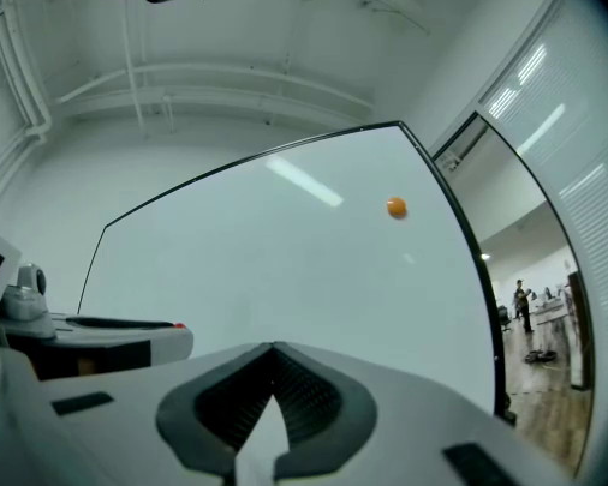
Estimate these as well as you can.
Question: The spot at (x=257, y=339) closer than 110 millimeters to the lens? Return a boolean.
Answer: false

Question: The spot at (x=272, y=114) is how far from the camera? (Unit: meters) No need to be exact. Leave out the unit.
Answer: 1.85

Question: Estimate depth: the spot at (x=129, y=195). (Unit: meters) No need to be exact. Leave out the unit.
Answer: 0.95

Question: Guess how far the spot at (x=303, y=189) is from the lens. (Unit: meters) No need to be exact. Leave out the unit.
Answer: 0.34

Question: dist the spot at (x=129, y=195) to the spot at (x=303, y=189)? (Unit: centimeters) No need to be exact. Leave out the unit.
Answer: 143

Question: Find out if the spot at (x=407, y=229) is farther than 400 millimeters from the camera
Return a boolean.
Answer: false

